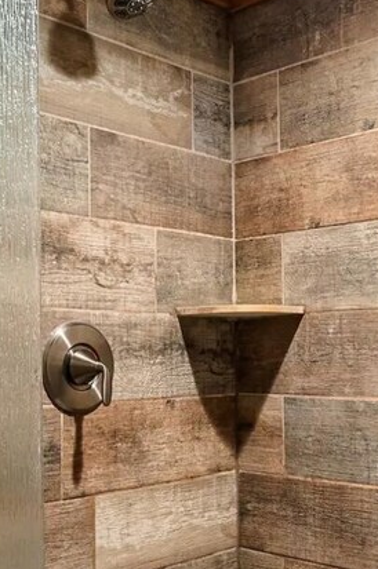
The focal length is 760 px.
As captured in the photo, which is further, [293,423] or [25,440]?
[293,423]

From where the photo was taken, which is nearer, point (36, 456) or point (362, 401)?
point (36, 456)

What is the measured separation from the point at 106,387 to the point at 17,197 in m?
0.63

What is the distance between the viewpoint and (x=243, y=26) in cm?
212

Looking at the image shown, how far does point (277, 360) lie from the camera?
1.95m

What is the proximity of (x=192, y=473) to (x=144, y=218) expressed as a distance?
2.10 feet

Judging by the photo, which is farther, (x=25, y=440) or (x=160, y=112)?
(x=160, y=112)

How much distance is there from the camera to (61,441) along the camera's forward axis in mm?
1599

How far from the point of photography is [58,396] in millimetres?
1584

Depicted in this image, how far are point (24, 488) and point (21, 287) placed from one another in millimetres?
279

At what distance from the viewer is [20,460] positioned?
1.02 meters

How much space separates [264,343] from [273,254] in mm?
232

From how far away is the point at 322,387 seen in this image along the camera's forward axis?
1857mm

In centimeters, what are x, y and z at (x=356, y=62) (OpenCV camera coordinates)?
(39, -51, 189)

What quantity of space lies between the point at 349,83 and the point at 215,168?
392mm

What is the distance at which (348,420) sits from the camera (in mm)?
1800

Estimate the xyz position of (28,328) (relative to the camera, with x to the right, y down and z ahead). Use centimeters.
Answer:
(-22, 6, 106)

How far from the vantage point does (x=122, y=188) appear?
181 centimetres

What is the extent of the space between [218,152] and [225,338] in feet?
1.61

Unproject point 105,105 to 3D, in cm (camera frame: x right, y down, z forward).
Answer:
(-19, -40, 181)

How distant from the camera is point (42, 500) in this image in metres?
1.04
